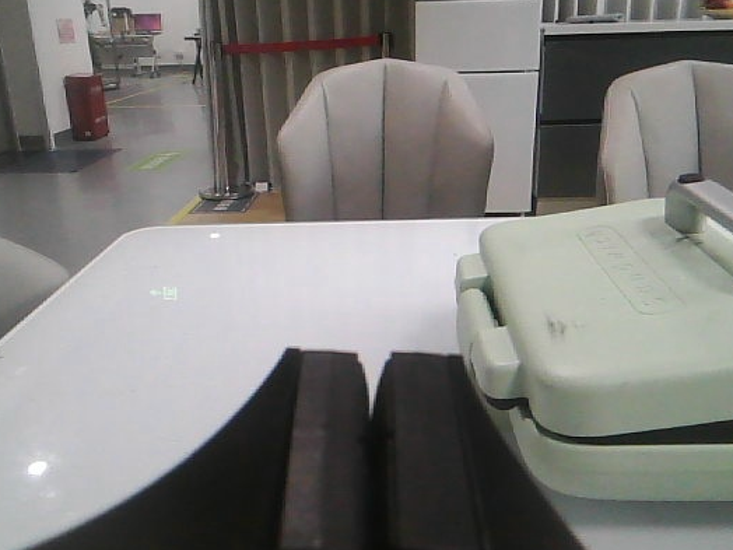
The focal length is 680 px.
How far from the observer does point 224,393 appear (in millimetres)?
534

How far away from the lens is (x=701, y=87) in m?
1.35

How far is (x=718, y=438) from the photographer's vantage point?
0.35 meters

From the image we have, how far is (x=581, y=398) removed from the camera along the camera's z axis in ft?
1.14

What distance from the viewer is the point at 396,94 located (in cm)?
159.2

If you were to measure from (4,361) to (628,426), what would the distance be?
0.51 metres

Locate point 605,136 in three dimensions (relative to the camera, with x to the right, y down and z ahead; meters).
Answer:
(0.452, -0.263, 1.290)

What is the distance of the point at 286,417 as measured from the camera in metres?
0.09

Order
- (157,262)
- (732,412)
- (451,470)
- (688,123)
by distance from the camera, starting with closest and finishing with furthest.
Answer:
(451,470) < (732,412) < (157,262) < (688,123)

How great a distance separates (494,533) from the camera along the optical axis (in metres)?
0.07

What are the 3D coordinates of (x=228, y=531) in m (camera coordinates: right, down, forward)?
(-0.014, 0.025, 0.070)

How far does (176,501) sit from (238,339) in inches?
21.97

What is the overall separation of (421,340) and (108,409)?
0.852 feet

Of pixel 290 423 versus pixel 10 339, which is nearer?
pixel 290 423

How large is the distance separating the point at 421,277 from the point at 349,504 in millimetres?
678

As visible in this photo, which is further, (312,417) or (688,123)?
(688,123)

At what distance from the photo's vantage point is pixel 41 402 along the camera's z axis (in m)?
0.53

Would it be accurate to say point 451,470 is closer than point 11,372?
Yes

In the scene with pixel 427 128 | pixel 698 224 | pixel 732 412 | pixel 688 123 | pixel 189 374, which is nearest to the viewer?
pixel 732 412

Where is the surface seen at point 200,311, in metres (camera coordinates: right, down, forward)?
(-0.165, 0.036, 0.687)

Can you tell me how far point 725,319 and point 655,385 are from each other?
6.2 centimetres

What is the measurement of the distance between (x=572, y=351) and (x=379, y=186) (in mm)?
1308

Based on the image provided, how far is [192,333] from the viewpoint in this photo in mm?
636
